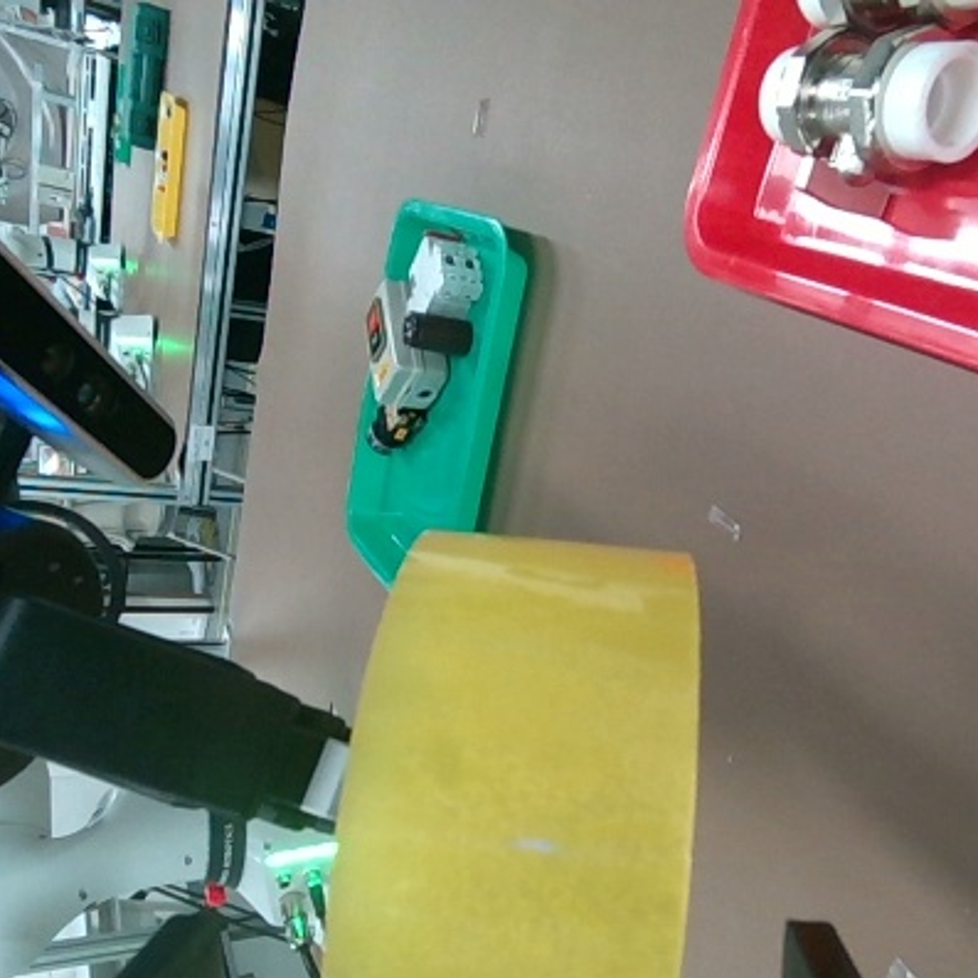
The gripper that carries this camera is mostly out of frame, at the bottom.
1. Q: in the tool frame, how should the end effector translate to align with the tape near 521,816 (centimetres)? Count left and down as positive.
[-0.2, -2.7]
